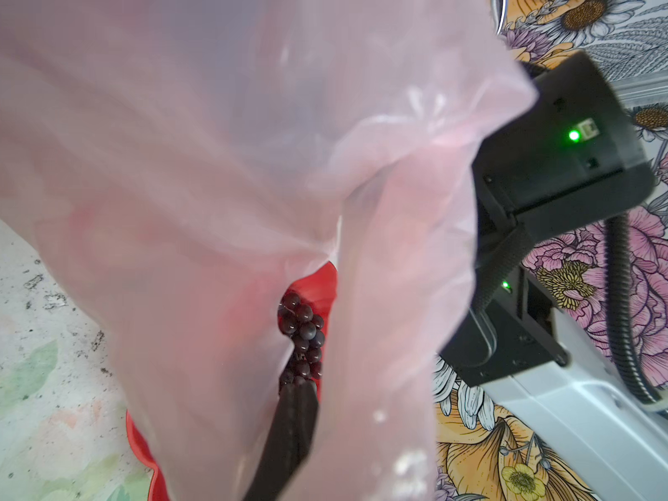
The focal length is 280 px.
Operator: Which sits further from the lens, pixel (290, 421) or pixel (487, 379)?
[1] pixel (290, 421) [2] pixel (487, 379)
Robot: [2]
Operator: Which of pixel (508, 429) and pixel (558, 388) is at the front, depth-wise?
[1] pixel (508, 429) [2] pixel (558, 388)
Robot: [2]
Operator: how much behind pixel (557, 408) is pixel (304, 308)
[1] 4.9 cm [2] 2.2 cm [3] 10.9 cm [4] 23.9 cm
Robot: [3]
